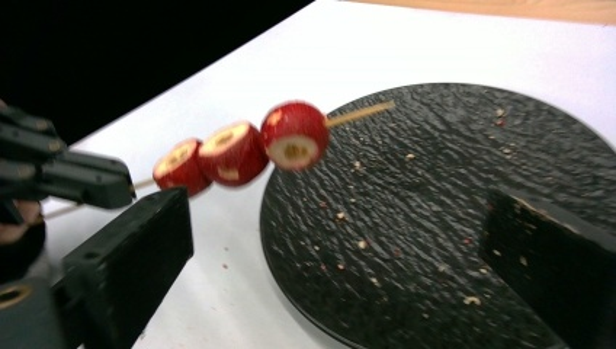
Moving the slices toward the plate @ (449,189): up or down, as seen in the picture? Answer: Down.
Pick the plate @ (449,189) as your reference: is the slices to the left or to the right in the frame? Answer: Left.
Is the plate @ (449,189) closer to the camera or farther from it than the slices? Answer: Farther.
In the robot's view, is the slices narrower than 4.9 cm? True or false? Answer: True.
